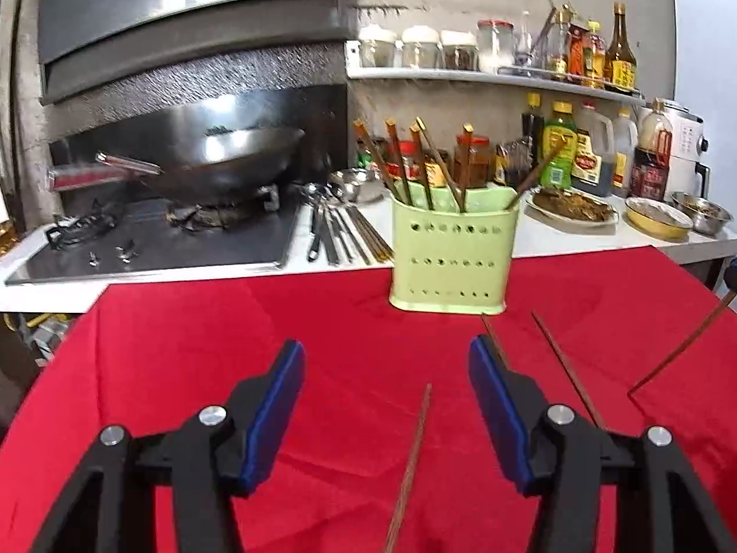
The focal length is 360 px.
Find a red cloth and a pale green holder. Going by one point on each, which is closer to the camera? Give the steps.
Red cloth: at (161, 351), depth ≈ 34.5 cm
Pale green holder: at (451, 262), depth ≈ 39.6 cm
Comparison: 34.5 < 39.6
Answer: red cloth
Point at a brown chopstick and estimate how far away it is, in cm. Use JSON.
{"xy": [364, 139], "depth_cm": 31.5}
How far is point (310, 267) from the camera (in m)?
0.53
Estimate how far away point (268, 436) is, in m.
0.08
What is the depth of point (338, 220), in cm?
69.0
